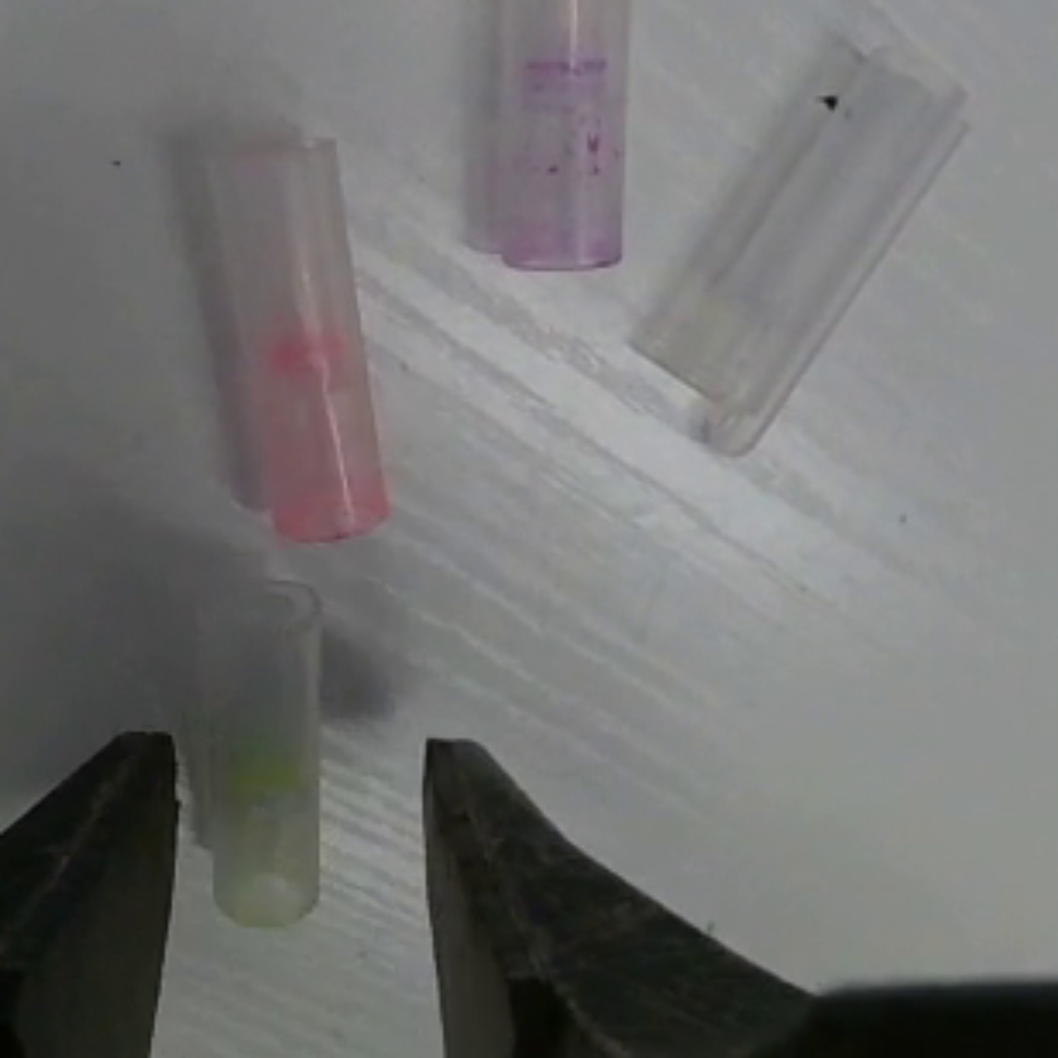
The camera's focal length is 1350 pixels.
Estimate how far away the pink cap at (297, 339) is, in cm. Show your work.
Real span ~ 4.0 cm
Edge pixels: (268, 140), (328, 540)
Span in the image = sqrt((328 - 268)**2 + (540 - 140)**2) = 404 px
Depth = focal length * real span / span in the image = 1350 * 4.0 / 404 = 13.4 cm
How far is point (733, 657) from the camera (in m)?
0.166
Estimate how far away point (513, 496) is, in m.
0.151
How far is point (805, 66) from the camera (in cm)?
14.1
